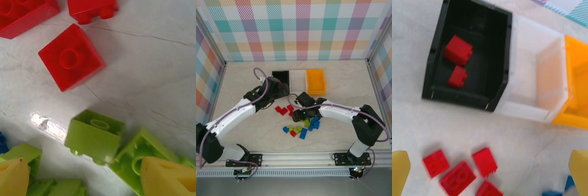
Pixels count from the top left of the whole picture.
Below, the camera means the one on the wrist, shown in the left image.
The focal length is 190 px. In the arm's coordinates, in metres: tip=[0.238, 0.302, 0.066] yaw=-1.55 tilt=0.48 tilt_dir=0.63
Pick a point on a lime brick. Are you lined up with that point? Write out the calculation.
Lime brick: at (95, 134)
Where the gripper would land: (94, 151)
Gap right in the picture ≈ 0.000 m
Gap up in the picture ≈ 0.010 m
Picture right, in the arm's axes = (cos(yaw), sin(yaw)) = (cos(-1.55), sin(-1.55)) = (0.021, -1.000)
Picture up, in the arm's axes = (-sin(yaw), cos(yaw)) = (1.000, 0.021)
Move = gap right × picture right + gap up × picture up = 0.000 × (0.021, -1.000) + 0.010 × (1.000, 0.021) = (0.010, 0.000) m
New position = tip + move = (0.238, 0.302) + (0.010, 0.000) = (0.248, 0.302) m
Distance to move = √(0.010² + 0.000²) = 0.010 m
Lined up (within 0.02 m)? 0.010 < 0.02, so yes
